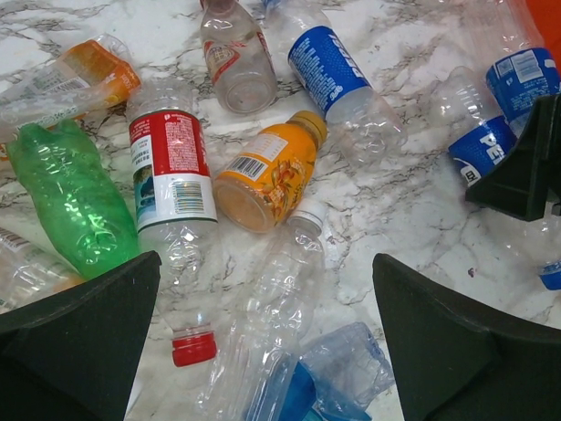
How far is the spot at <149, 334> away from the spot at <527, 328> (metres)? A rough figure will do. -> 0.28 m
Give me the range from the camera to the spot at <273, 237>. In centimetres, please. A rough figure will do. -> 33 cm
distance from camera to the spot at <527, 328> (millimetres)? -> 73 mm
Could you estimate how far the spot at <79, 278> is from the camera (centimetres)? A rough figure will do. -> 25 cm
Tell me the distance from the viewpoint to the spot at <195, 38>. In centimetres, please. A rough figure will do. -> 38 cm
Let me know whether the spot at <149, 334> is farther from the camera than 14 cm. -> Yep
